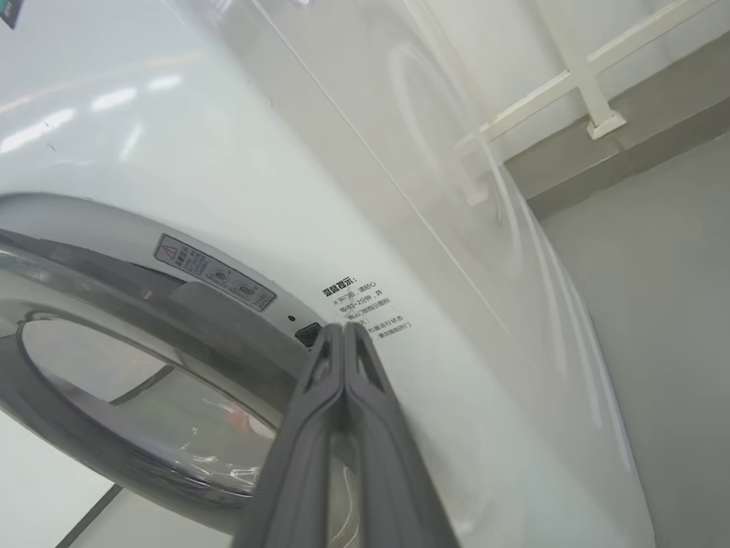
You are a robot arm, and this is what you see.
1. Pixel (154, 83) — depth (inches)? Number only.
4.8
2. Find the distance between pixel (95, 157) and the camera. (in inches) Number only.
5.5
3. Distance of pixel (613, 109) from the lens (inches)? Number only.
35.2
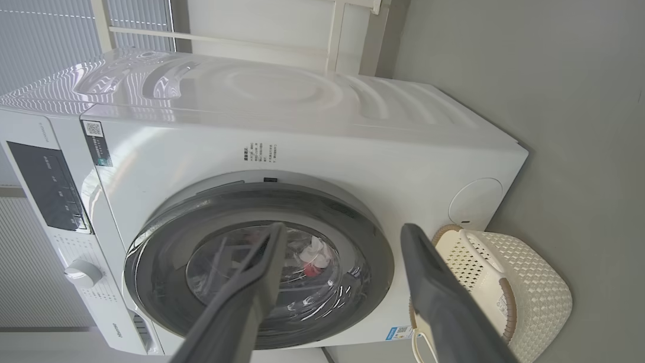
4. Pixel (396, 127) — depth (inches)? Number only.
18.0
5. Find the distance between pixel (175, 113) and the camera. (in inches) Number only.
16.1
6. Distance of pixel (134, 276) from the lens (inches)? Number only.
17.6
